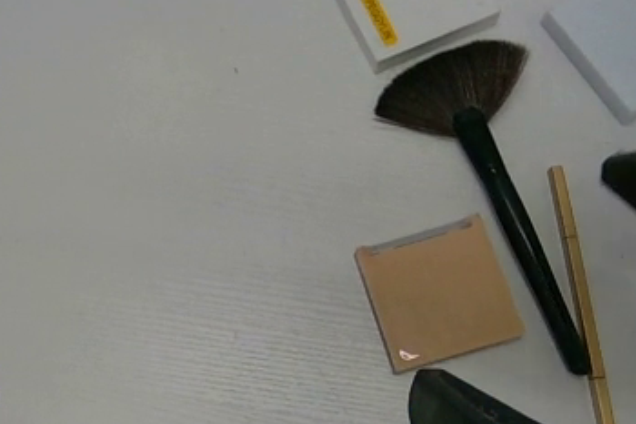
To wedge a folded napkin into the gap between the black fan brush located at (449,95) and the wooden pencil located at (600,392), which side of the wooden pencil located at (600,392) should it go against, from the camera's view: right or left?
left
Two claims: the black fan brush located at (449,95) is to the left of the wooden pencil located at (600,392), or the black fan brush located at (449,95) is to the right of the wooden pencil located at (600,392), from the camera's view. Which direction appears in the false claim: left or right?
right
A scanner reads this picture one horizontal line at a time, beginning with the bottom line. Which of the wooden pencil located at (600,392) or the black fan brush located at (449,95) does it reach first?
the wooden pencil
